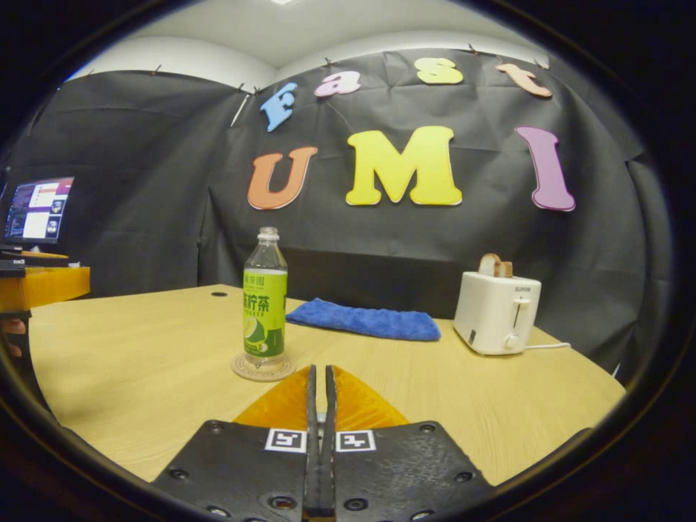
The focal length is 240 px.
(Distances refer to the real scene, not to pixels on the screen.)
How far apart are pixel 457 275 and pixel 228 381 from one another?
0.577m

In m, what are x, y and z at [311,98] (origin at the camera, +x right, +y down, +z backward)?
(-0.149, -0.889, -0.843)

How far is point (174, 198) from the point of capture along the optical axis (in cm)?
85.9

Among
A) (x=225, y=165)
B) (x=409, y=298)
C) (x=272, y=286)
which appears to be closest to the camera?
(x=272, y=286)

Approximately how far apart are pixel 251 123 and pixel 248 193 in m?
0.557

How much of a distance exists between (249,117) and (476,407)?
5.154 feet

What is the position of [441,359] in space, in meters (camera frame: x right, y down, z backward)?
(0.169, 0.192, -0.348)

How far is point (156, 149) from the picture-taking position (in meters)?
0.737

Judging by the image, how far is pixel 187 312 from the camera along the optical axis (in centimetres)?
44.2

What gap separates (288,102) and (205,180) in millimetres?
644

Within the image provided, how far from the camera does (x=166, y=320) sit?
368 mm

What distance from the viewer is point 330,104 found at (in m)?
0.789

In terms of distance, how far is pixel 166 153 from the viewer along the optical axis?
786mm

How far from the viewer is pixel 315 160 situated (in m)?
0.790

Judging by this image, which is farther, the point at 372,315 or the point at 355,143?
the point at 355,143

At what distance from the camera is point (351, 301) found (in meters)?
0.689

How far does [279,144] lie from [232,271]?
0.672 metres

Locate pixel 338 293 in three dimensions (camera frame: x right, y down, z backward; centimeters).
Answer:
(-2.7, 11.5, -70.3)

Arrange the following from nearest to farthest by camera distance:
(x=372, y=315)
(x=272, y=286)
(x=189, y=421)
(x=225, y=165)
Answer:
(x=189, y=421)
(x=272, y=286)
(x=372, y=315)
(x=225, y=165)

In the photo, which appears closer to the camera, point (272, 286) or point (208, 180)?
point (272, 286)

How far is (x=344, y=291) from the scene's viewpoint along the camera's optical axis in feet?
2.286

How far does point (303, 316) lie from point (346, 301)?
0.210 metres

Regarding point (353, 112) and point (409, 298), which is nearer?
point (409, 298)
